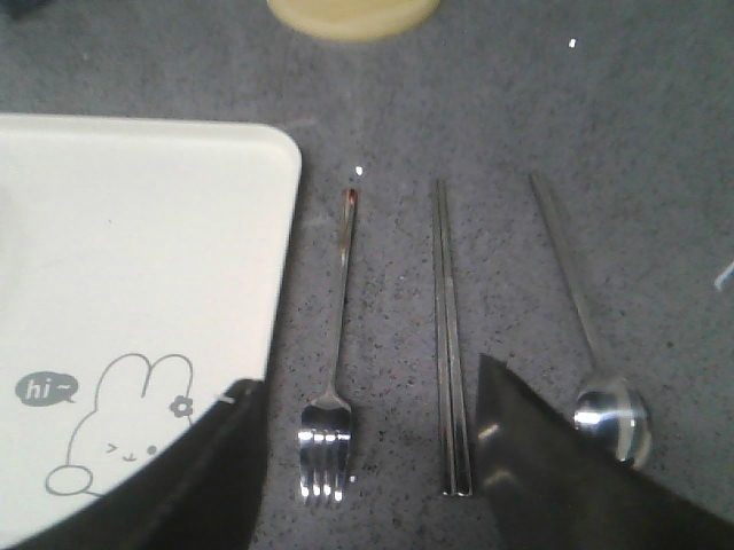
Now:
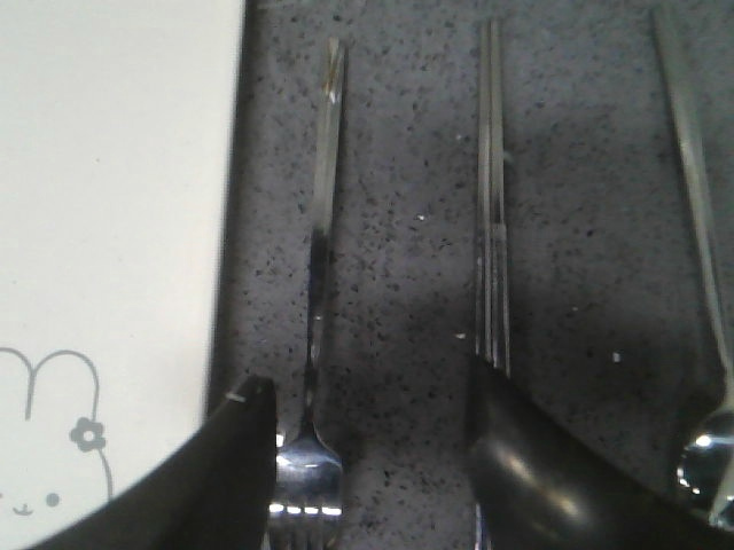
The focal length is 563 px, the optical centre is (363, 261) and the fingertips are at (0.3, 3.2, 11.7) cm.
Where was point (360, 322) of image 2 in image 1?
[363, 337]
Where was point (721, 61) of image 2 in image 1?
[574, 197]
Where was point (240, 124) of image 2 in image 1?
[293, 230]
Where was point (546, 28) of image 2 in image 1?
[470, 183]
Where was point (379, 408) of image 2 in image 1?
[375, 390]
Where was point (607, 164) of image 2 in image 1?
[512, 249]
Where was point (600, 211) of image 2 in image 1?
[510, 273]
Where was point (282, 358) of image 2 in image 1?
[313, 359]
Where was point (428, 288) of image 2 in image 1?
[406, 317]
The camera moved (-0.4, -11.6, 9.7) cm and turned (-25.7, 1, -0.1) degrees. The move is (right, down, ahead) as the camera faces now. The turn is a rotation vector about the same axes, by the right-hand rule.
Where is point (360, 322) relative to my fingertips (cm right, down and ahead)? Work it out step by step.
Match in image 1: (363, 337)
Lens distortion: small
Without the rotation = (363, 337) rotated by (25.7, -1, 0.1) degrees = (353, 78)
Parallax in y = 78 - 322 = -244 px
Pixels from centre = 78 - 261 = -183 px
Depth = (focal length × move down - pixels from centre × move ahead) / parallax = (563 × (-11.6) - (-183) × 9.7) / (-244) = (-6530.8 - (-1775.1)) / (-244) = -4755.7 / (-244) = 19.5 cm
Right of the camera = (x - centre x) × depth / focal length = (360 - 363) × 19.5 / 563 = -0.1 cm
Down from the camera = (y - centre y) × depth / focal length = (322 - 261) × 19.5 / 563 = 2.1 cm
From the fingertips = (right, down, depth) - fingertips = (-0.1, 2.1, 19.5) - (0.3, 3.2, 11.7) = (-0.4, -1.1, 7.8) cm
If I closed now, would that point be between the fingertips? no
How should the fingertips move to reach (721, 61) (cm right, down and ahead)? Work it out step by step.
Match in image 1: (574, 197)
Lens distortion: small
Without the rotation = (574, 197) rotated by (25.7, -1, 0.1) degrees = (598, -91)
Parallax in y = -91 - 61 = -152 px
Pixels from centre = -91 - 261 = -352 px
Depth = (focal length × move down - pixels from centre × move ahead) / parallax = (563 × (-11.6) - (-352) × 9.7) / (-152) = (-6530.8 - (-3414.4)) / (-152) = -3116.4 / (-152) = 20.5 cm
Right of the camera ≈ 12.9 cm
Down from the camera ≈ -7.2 cm
From the fingertips = (right, down, depth) - fingertips = (12.9, -7.2, 20.5) - (0.3, 3.2, 11.7) = (12.6, -10.4, 8.8) cm
If I closed now, would that point be between the fingertips? no
